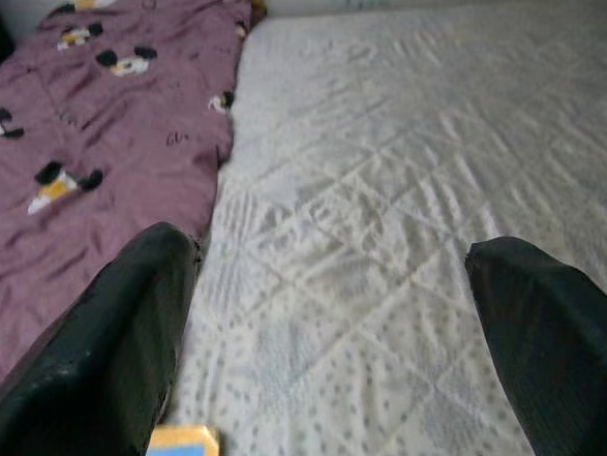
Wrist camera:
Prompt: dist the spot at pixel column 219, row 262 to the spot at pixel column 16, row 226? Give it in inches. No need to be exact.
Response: About 12 in apart.

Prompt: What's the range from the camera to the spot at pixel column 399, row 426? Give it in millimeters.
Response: The depth is 367 mm.

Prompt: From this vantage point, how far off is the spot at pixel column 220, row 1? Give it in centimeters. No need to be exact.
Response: 109 cm or so.

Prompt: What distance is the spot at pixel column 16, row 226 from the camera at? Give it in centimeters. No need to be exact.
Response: 58 cm.

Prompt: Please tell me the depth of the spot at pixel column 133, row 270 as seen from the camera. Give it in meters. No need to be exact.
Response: 0.07 m.

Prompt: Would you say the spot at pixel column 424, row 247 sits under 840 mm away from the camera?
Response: yes

